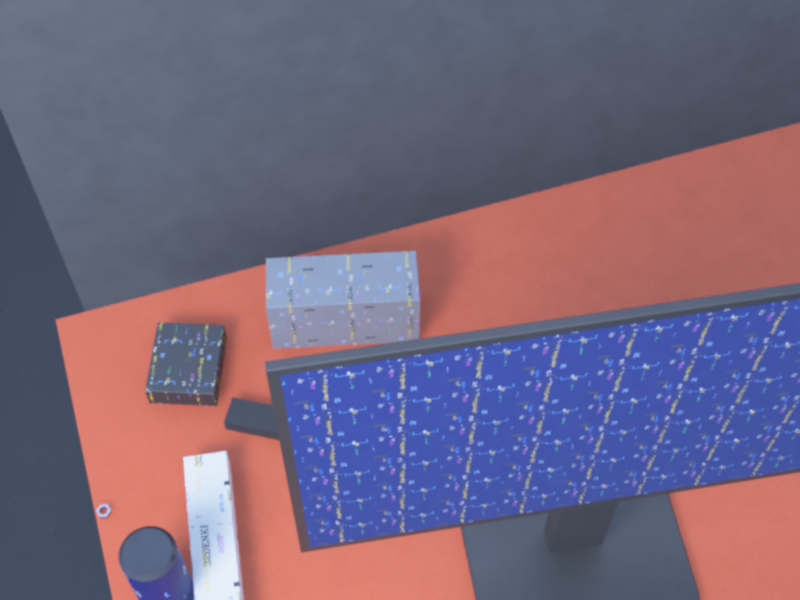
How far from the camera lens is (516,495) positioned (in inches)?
41.81

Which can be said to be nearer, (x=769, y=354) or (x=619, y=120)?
(x=769, y=354)

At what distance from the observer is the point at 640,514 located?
4.119 feet

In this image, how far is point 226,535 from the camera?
121.5 centimetres

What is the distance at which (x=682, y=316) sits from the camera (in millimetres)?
840

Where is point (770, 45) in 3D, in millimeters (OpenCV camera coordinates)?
(581, -399, 1915)

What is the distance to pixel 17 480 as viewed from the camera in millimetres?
2146

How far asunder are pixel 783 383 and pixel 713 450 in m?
0.12

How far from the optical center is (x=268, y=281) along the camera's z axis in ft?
4.32

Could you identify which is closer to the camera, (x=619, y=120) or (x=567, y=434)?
(x=567, y=434)

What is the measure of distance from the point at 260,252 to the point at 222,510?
76.9cm

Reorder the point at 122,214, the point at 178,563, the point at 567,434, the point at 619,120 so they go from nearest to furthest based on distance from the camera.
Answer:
the point at 567,434 → the point at 178,563 → the point at 122,214 → the point at 619,120

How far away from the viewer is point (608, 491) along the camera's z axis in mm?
1091

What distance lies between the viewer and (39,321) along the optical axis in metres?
2.32

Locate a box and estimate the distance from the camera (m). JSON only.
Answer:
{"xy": [342, 299], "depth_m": 1.303}

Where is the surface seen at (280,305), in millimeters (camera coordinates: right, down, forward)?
(-127, 6, 1299)

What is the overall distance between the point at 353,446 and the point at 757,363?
31.1cm

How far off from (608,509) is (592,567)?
9.8 centimetres
